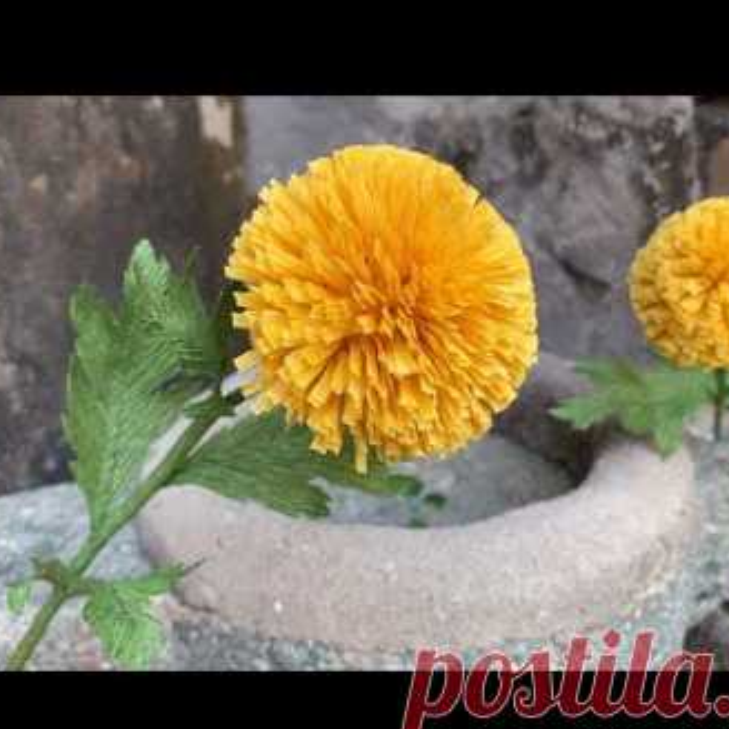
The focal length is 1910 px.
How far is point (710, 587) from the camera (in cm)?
58.5
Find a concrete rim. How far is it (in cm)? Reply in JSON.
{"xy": [438, 563], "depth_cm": 50.6}
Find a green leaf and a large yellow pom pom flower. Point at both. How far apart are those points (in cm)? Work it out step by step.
Green leaf: at (132, 376), depth ≈ 46.3 cm
Large yellow pom pom flower: at (383, 303), depth ≈ 40.2 cm
Offset across the image ≈ 6.3 cm
Depth offset = 46.3 - 40.2 = 6.1 cm
Distance = √(offset across the image² + depth offset²) = √(6.3² + 6.1²) = 8.8 cm
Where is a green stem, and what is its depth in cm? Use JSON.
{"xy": [121, 523], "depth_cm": 45.9}
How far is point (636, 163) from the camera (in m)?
0.625
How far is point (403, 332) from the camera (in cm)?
40.3
